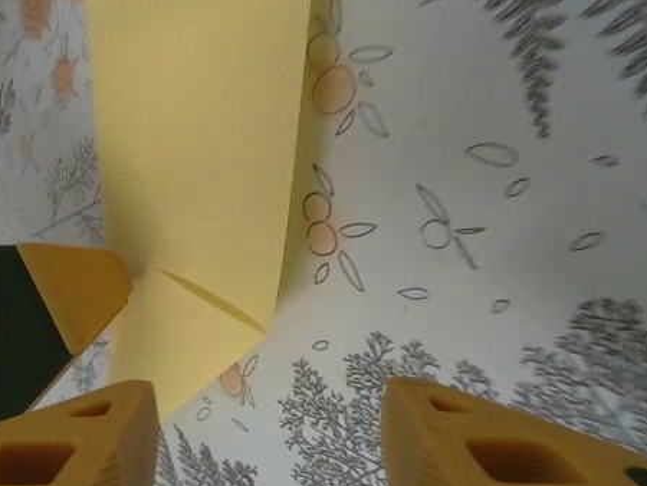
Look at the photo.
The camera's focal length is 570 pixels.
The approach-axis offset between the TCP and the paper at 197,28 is ten centimetres.
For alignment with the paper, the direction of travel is left.
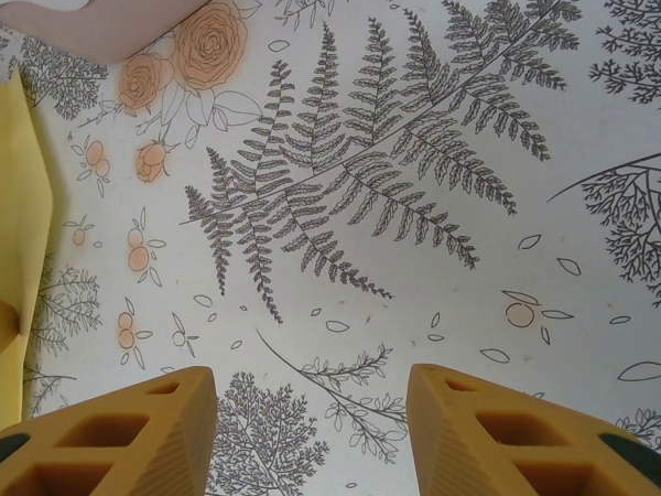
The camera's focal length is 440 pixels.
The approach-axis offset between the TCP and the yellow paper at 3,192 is sixteen centimetres.
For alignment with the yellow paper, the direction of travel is left.
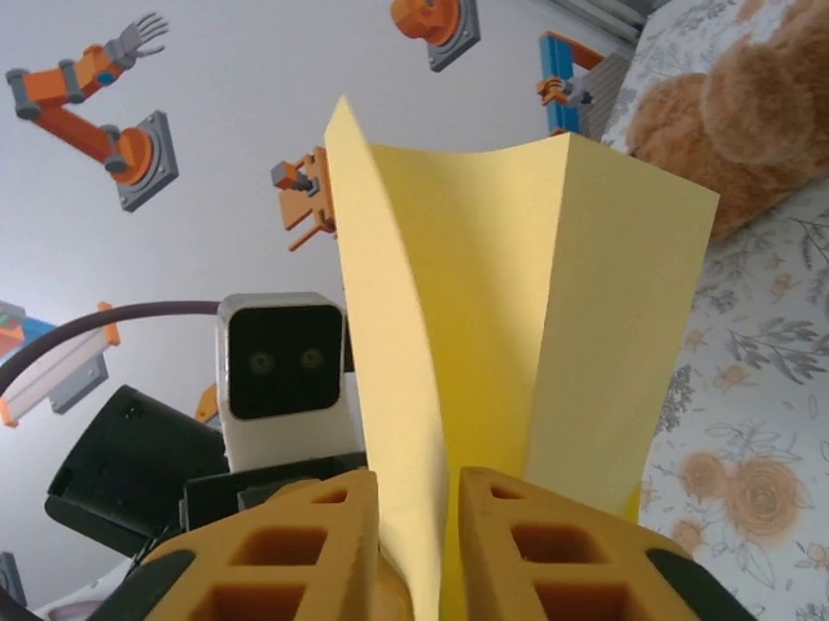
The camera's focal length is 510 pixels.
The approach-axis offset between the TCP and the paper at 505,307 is four centimetres.
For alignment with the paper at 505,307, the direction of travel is right.
